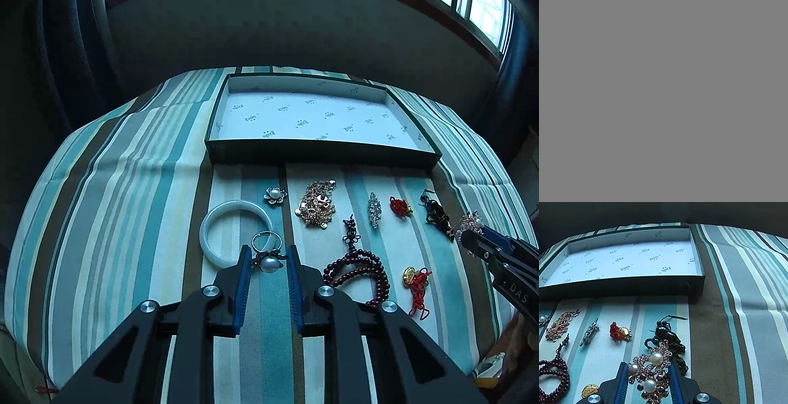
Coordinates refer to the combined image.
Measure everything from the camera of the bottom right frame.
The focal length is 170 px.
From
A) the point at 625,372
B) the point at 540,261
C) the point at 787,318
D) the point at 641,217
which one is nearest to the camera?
the point at 625,372

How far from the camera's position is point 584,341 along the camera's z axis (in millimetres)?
188

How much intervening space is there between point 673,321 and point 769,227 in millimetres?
850

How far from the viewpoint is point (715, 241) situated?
1.333ft

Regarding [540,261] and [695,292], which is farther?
[540,261]

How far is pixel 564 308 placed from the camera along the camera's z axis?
243mm

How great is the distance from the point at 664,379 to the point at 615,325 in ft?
0.363

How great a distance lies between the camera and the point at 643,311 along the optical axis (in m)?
0.225

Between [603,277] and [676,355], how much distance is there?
0.675ft

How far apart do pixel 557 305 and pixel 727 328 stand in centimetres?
27.4

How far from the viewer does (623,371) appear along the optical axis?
0.332 feet

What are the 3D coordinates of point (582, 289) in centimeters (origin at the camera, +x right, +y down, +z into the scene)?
(-12.7, -2.5, 24.0)

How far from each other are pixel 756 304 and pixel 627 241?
1.069 ft

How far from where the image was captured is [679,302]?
0.232 meters

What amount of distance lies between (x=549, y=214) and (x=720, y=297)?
0.964 metres

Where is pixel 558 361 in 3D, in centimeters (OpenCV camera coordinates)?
(-13.0, 7.0, 16.7)

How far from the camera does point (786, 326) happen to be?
0.188 meters

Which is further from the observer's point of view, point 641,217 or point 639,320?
point 641,217

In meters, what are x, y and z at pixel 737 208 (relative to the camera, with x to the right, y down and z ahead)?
(0.364, -0.466, 0.655)

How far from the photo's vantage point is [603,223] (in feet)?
2.450

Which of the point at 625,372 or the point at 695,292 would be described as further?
the point at 695,292

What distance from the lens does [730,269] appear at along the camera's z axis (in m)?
0.289

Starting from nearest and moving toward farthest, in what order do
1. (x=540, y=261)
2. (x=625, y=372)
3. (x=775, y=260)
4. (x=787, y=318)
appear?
(x=625, y=372) → (x=787, y=318) → (x=775, y=260) → (x=540, y=261)
